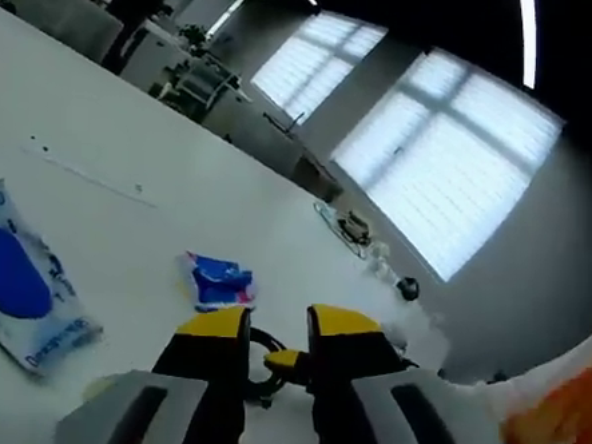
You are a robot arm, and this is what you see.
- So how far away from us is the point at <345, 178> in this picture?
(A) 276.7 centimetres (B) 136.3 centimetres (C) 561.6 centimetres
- A
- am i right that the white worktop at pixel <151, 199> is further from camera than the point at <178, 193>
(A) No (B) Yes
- A
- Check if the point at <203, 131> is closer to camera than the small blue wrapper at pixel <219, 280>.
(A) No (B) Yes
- A
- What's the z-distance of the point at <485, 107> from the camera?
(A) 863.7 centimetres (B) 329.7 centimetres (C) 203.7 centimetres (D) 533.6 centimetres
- C
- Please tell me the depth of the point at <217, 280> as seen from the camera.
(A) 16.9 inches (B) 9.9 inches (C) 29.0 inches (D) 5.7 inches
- A
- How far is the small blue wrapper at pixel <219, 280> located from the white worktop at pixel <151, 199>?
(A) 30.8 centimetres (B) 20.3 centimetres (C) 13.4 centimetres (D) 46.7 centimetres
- B
